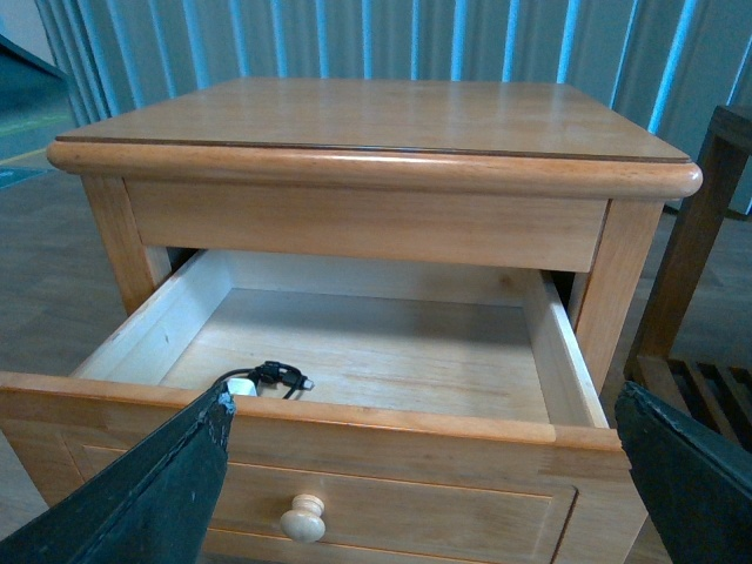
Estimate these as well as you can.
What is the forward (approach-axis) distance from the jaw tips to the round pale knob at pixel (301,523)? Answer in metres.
0.08 m
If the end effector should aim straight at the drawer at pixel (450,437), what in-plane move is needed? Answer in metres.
right 0.03 m; down 0.11 m
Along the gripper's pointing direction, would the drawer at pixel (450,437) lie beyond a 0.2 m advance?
nope
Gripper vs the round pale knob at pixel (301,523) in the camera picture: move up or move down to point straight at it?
down
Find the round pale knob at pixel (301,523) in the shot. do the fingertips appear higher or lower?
higher
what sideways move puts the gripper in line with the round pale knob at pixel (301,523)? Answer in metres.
left 0.05 m
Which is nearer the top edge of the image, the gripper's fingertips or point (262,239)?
point (262,239)
